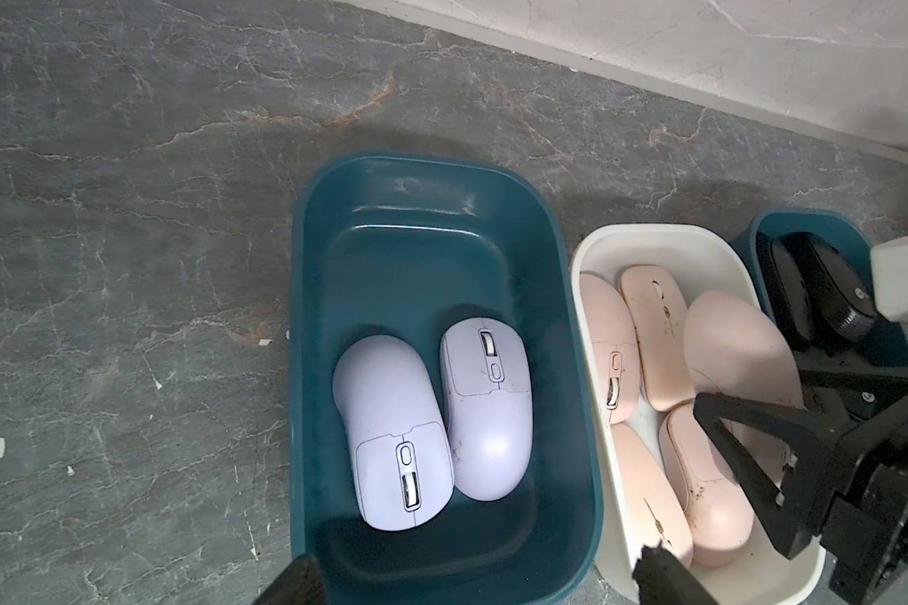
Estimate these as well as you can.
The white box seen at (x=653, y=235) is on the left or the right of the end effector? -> Right.
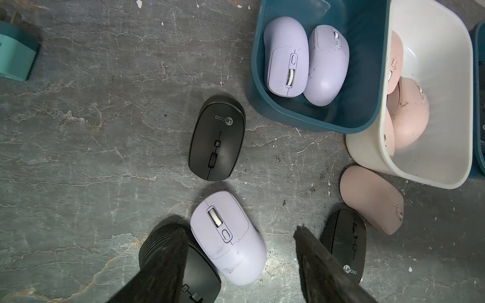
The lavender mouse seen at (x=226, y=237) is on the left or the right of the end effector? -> Left.
